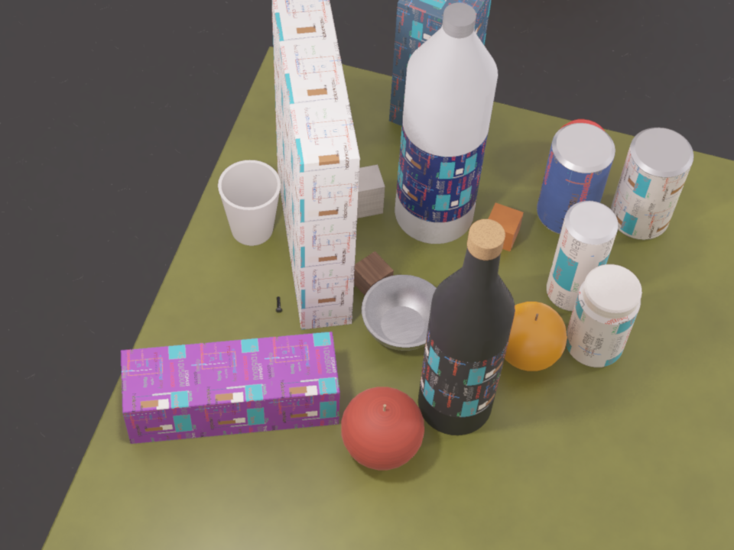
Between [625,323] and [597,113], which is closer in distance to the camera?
[625,323]

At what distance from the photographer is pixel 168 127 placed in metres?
2.681

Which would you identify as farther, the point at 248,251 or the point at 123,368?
the point at 248,251

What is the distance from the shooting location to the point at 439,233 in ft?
4.825

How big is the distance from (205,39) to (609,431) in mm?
1684

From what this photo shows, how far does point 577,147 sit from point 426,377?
0.302m

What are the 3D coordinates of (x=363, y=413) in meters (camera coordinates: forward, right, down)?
(1.291, -0.003, 0.132)

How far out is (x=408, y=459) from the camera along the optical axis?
1.306 meters

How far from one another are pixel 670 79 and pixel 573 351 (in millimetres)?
1530

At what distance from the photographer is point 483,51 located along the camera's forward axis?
4.228ft

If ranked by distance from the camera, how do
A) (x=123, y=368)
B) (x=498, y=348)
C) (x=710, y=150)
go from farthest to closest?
(x=710, y=150), (x=123, y=368), (x=498, y=348)

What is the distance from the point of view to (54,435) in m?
2.308

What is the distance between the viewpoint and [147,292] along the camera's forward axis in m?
2.469

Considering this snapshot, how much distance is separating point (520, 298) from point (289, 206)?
0.269m

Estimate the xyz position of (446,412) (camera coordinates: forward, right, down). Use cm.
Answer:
(132.3, 7.8, 13.4)

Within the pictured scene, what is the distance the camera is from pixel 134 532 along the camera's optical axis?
1293 millimetres

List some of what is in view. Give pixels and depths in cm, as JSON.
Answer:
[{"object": "box", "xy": [316, 160], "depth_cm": 118.6}, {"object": "jar", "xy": [603, 315], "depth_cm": 132.5}]

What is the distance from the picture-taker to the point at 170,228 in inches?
100.36
